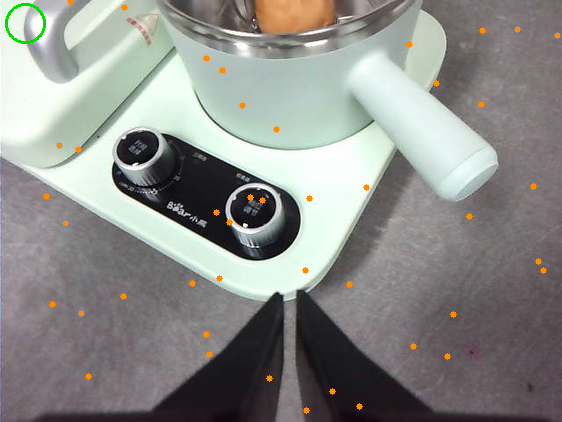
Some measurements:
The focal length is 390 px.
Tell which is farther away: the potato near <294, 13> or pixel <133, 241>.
Pixel <133, 241>
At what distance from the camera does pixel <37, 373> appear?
10.6 in
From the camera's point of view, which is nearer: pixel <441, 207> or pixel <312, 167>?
Pixel <312, 167>
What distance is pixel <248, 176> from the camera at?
10.1 in
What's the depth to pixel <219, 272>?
9.1 in
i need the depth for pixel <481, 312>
10.4 in
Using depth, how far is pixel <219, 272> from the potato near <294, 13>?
6.2 in
